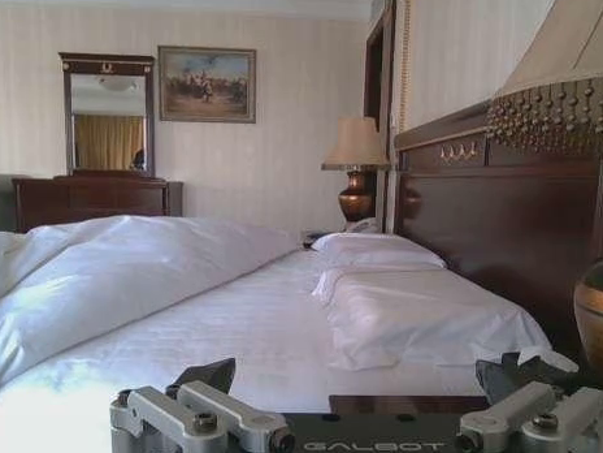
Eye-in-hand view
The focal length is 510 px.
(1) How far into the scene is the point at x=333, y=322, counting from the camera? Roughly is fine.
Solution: About 1.3 m.
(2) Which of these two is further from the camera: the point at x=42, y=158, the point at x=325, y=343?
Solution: The point at x=42, y=158.
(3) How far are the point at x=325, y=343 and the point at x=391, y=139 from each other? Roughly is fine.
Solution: About 2.2 m.
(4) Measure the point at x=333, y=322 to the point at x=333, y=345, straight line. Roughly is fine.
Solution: About 0.2 m.
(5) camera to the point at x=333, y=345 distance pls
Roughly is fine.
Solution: About 1.1 m.
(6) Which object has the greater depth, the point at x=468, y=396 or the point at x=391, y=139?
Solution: The point at x=391, y=139.
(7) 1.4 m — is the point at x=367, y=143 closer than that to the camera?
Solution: No.
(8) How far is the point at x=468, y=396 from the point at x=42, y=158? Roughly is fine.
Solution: About 4.4 m.
